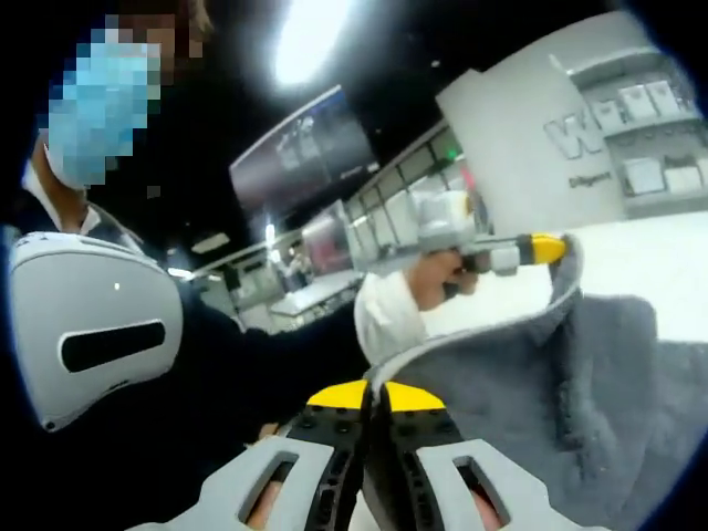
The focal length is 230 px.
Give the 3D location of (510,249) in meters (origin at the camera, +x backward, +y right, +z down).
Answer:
(-0.222, 0.156, -0.029)

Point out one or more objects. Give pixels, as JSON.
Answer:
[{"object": "towel", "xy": [575, 387]}]

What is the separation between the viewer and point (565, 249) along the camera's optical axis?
19.3 cm

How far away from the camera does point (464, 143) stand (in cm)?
237.8

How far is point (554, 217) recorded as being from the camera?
6.355 feet

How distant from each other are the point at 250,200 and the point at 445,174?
11.574 ft

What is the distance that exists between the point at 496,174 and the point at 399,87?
160.0 cm

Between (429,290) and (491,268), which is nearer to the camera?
(491,268)

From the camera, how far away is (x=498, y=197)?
2.352 metres

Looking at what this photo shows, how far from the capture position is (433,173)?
3738mm

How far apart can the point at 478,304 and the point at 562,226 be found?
2432 mm

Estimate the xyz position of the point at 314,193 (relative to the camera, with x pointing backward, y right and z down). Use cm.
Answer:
(-74.5, -18.0, -27.9)

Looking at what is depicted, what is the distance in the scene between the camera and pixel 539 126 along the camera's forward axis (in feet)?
5.329

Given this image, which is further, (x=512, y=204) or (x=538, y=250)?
(x=512, y=204)

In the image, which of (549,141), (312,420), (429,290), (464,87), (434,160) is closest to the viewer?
(312,420)

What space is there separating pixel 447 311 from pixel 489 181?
2492 mm

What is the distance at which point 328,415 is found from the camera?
0.077 m

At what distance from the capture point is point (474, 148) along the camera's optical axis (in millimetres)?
2319
